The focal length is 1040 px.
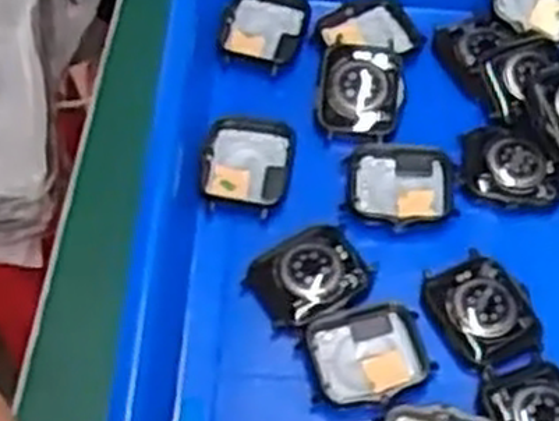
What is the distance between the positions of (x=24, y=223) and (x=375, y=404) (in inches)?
16.96

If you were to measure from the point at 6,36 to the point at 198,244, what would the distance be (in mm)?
407

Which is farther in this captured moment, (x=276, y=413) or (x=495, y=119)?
(x=495, y=119)

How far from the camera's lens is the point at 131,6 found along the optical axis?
49.9 centimetres

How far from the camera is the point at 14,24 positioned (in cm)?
77.2

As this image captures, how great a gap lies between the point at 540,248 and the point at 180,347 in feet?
0.50

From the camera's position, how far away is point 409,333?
0.40m

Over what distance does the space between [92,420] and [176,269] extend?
0.224 ft

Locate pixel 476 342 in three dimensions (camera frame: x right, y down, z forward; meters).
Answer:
(0.076, 0.051, 0.399)

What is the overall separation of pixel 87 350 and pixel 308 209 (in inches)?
4.17

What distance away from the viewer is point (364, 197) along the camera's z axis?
436 millimetres

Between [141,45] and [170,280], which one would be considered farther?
[141,45]

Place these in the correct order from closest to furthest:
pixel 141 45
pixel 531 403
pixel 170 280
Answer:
1. pixel 531 403
2. pixel 170 280
3. pixel 141 45

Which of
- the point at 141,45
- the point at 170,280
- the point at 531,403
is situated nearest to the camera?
the point at 531,403

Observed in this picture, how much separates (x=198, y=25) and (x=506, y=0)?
0.14 meters

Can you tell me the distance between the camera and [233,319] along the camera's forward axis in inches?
16.17

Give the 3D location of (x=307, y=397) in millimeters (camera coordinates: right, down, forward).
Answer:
(11, 71, 393)

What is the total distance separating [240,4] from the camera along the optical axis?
0.48 m

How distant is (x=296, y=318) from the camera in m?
0.41

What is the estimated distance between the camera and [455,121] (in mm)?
456

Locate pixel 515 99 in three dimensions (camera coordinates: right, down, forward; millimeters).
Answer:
(104, -49, 452)

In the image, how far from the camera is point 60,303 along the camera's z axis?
1.389ft
